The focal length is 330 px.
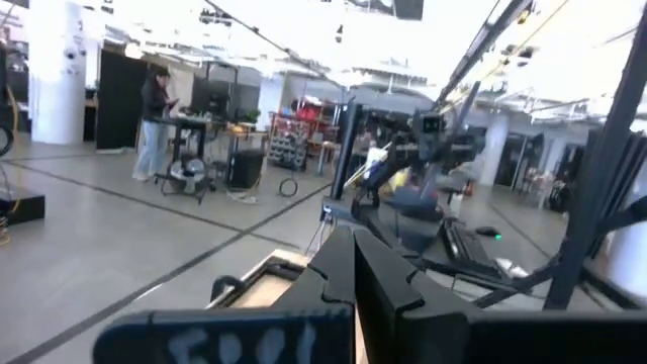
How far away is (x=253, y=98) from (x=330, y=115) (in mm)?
1175

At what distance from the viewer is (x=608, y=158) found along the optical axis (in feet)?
2.256

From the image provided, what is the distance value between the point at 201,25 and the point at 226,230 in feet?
10.567

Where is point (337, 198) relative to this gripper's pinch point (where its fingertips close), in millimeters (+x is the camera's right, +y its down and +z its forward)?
(32, 35, 1187)

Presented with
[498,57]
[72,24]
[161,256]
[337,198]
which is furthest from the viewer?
[72,24]

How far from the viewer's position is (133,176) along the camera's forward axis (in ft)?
12.634

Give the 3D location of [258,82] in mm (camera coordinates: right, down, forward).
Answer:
(-1006, -1515, 4826)

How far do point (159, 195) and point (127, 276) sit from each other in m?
1.478

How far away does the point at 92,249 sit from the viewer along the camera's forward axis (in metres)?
2.316

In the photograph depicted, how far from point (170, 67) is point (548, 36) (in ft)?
15.937

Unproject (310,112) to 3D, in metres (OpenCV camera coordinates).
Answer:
(-0.233, -1.081, 4.901)

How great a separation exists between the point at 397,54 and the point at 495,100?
146.3 centimetres

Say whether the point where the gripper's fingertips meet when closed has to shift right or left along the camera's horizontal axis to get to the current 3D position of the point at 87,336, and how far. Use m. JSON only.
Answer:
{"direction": "left", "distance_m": 1.185}

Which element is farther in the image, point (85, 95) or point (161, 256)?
point (85, 95)

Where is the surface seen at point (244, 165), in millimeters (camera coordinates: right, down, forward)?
(-1045, -250, 4161)

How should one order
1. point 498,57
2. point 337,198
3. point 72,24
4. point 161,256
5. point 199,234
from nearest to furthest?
point 337,198
point 161,256
point 199,234
point 498,57
point 72,24

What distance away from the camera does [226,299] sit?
2.168ft

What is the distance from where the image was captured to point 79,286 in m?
1.930

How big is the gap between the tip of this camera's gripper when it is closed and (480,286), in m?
0.905

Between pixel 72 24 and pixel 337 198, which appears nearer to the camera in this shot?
pixel 337 198

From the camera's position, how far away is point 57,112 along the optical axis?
4.430 meters

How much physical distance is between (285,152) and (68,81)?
10.184 ft

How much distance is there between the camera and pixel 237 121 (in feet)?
15.580

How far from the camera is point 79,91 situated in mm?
4553

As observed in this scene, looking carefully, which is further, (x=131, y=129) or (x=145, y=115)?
(x=131, y=129)

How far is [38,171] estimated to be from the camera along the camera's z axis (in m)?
3.531

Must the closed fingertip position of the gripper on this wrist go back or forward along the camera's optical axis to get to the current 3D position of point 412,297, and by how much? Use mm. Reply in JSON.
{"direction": "back", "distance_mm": 47}
